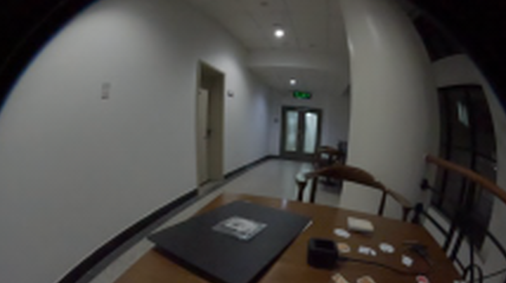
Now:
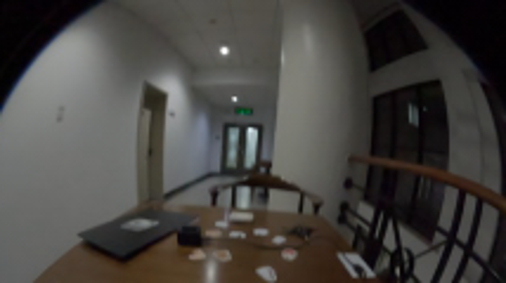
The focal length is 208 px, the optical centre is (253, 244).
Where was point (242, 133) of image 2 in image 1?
[301, 117]
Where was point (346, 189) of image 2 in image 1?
[422, 191]
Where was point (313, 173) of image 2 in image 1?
[392, 169]
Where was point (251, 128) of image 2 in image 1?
[310, 112]
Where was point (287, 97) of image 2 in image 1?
[361, 86]
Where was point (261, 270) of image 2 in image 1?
out of view
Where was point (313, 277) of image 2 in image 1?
out of view
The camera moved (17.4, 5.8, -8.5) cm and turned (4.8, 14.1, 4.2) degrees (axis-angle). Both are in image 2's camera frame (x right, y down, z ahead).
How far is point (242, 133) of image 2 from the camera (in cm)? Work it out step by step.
In image 1: (301, 117)
Lens distortion: too large to triangulate
Depth by eye ≈ 610.2 cm
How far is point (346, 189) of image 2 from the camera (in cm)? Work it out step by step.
In image 1: (422, 191)
Lens distortion: too large to triangulate
Depth by eye ≈ 144.7 cm
